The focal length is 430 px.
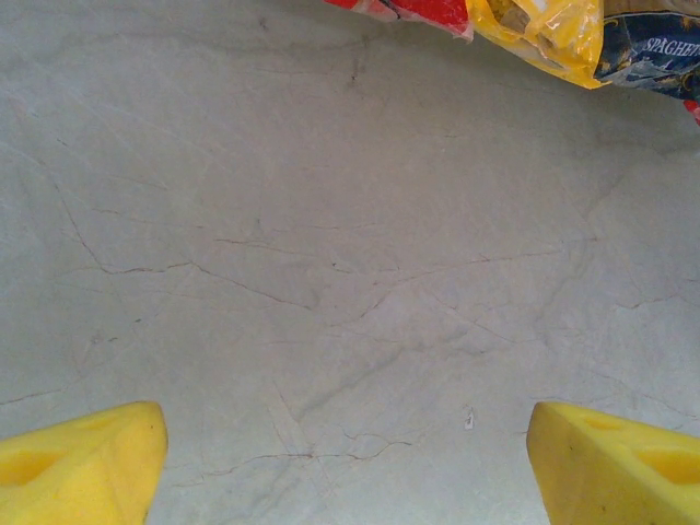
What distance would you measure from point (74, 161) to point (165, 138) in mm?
40

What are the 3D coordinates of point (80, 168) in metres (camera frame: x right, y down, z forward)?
(-0.116, -0.042, 0.187)

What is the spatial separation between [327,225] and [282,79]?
0.279 ft

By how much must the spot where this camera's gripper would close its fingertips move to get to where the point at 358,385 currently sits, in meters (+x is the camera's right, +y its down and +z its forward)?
(0.006, 0.024, 0.117)

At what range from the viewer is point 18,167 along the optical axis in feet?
0.58

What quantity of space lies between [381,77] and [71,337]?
0.21 meters

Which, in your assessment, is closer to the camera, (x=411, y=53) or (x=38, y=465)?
(x=38, y=465)

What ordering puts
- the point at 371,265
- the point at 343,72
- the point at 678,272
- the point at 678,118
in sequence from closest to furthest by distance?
the point at 371,265
the point at 343,72
the point at 678,272
the point at 678,118

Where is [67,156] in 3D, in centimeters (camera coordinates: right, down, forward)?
(-12.1, -4.7, 18.6)

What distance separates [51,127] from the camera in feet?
0.61

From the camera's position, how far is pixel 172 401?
0.18m

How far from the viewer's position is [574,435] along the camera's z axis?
0.08 meters

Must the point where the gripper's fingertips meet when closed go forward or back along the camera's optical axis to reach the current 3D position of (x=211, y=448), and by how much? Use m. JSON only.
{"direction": "forward", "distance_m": 0.088}

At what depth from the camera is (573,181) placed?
299 mm

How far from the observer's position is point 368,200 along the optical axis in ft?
0.77

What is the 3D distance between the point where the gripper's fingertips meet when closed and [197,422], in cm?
11.3

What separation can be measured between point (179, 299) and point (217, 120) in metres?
0.09

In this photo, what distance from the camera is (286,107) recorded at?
0.754 feet

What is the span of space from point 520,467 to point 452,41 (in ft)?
0.88

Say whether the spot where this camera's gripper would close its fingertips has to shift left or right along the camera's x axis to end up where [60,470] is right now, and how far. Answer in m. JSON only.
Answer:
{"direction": "left", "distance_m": 0.043}

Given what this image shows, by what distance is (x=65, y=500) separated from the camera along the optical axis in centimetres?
6.2

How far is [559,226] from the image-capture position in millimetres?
283

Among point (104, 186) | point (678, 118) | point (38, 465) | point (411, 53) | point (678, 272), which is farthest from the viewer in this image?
point (678, 118)

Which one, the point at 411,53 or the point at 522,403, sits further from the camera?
the point at 411,53

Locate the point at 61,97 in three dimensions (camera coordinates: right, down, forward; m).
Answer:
(-0.126, -0.074, 0.190)

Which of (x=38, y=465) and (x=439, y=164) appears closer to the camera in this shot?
(x=38, y=465)

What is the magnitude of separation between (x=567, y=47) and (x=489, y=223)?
4.04 inches
